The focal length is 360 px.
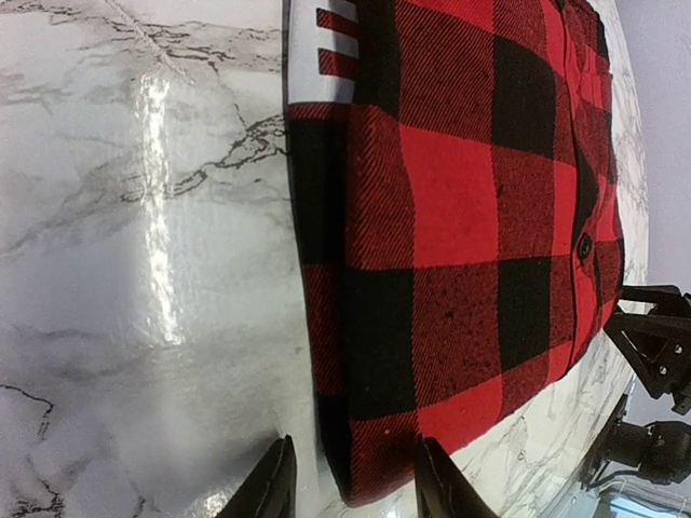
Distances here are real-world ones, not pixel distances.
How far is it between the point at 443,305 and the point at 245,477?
0.250ft

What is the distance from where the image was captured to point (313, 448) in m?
0.104

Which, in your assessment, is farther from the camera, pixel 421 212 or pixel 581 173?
pixel 581 173

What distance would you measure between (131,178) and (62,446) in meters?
0.066

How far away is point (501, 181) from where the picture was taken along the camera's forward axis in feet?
0.369

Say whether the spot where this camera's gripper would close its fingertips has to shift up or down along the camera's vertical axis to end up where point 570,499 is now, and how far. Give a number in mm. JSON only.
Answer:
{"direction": "down", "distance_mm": 241}

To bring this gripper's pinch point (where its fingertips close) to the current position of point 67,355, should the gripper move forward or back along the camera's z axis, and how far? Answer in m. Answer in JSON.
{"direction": "back", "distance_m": 0.030}

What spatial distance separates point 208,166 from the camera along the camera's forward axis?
0.263 ft

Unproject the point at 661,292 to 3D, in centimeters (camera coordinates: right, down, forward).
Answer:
(26.3, 2.3, 23.2)

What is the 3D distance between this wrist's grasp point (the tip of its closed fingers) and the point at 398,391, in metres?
0.023

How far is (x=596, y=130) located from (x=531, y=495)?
27.3cm

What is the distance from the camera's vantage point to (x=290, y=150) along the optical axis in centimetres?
9.3

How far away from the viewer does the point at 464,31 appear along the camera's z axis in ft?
0.310

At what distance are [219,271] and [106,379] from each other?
0.039m

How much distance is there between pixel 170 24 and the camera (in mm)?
69

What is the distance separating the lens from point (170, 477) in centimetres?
7.7

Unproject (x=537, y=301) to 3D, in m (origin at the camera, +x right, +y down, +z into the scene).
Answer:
(0.072, 0.014, 0.130)

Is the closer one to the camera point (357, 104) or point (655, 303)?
point (357, 104)

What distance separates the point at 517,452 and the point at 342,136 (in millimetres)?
216

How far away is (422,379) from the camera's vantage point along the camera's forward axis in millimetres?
98

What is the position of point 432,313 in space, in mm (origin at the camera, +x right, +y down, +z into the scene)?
(22, 13, 99)

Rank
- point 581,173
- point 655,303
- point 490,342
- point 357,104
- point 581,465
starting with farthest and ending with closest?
point 581,465 → point 655,303 → point 581,173 → point 490,342 → point 357,104

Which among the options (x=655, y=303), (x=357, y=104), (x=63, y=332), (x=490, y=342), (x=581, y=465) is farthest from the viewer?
(x=581, y=465)

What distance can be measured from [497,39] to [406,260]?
8.4 cm

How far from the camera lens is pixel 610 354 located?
332mm

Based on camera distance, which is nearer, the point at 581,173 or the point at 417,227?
the point at 417,227

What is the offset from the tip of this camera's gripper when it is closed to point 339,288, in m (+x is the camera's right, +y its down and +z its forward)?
(-0.004, -0.047, 0.003)
